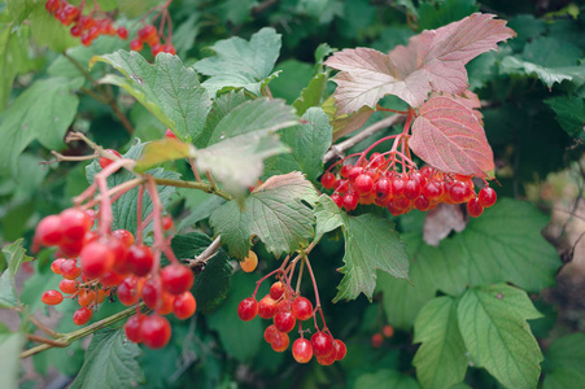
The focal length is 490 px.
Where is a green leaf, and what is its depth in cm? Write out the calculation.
Position in the image: (162, 90)
Endpoints: (107, 55), (204, 119)
Size in the image = √((204 − 107)² + (119 − 55)²) = 116 px
True size ≈ 4.7 cm
Distance = focal length × true size / size in the image = 490 × 4.7 / 116 = 19.9 cm
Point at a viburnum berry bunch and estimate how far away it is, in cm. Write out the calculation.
Position in the image: (118, 259)
Endpoints: (77, 200), (167, 340)
Size in the image = √((167 − 77)² + (340 − 200)²) = 166 px
True size ≈ 5.2 cm
Distance = focal length × true size / size in the image = 490 × 5.2 / 166 = 15.3 cm
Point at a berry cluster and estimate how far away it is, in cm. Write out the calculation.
Position in the image: (402, 187)
Endpoints: (321, 179), (496, 196)
Size in the image = √((496 − 321)² + (196 − 179)²) = 176 px
True size ≈ 7.4 cm
Distance = focal length × true size / size in the image = 490 × 7.4 / 176 = 20.6 cm
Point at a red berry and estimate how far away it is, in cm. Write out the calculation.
Position in the image: (96, 259)
Endpoints: (90, 278), (103, 240)
Size in the image = √((103 − 90)² + (278 − 240)²) = 40 px
True size ≈ 1.1 cm
Distance = focal length × true size / size in the image = 490 × 1.1 / 40 = 13.5 cm
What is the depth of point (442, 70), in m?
0.224
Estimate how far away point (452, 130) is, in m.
0.206
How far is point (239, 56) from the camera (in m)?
0.274
